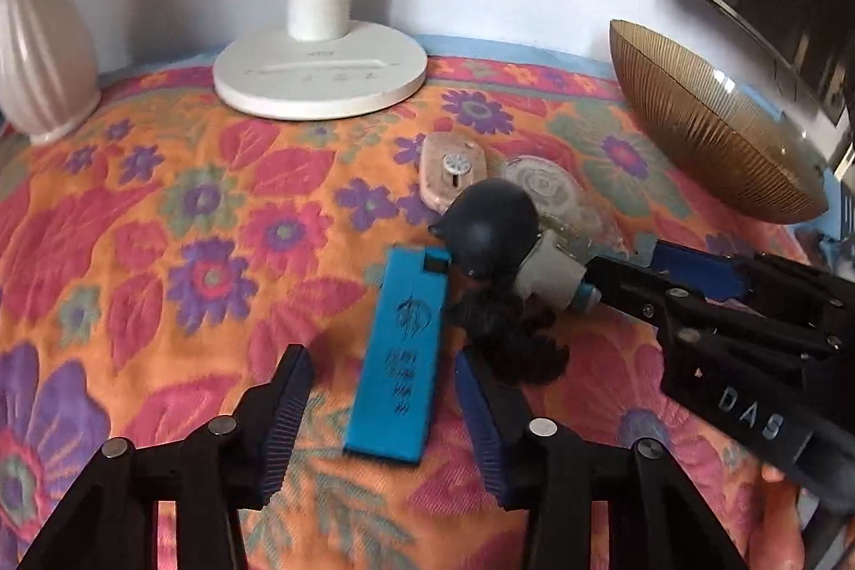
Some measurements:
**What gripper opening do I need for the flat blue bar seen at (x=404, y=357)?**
about 23 millimetres

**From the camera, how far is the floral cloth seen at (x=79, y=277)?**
about 133 millimetres

